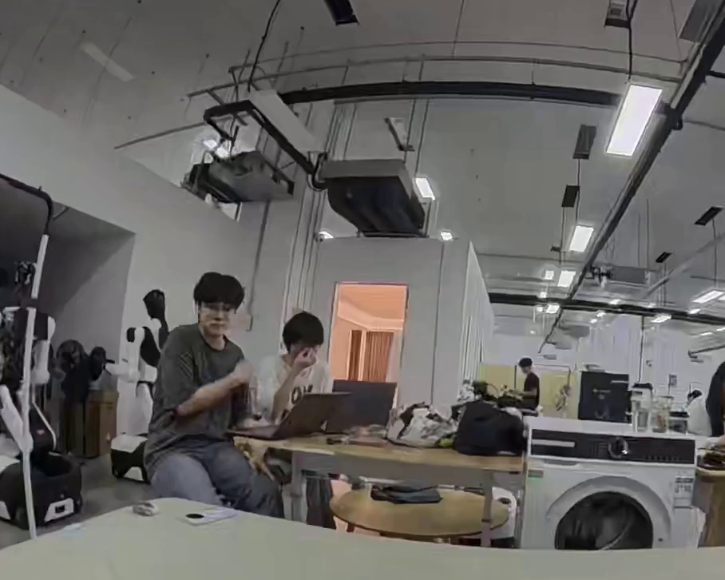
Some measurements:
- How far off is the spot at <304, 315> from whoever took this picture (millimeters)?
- around 2414 mm
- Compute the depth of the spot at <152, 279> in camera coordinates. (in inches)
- around 199.1 in
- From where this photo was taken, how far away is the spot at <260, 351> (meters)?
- around 6.314 m
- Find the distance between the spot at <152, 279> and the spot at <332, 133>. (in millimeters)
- around 3211 mm
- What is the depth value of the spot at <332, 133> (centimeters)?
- around 664.7 cm
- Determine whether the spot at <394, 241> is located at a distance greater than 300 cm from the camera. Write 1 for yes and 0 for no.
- 1
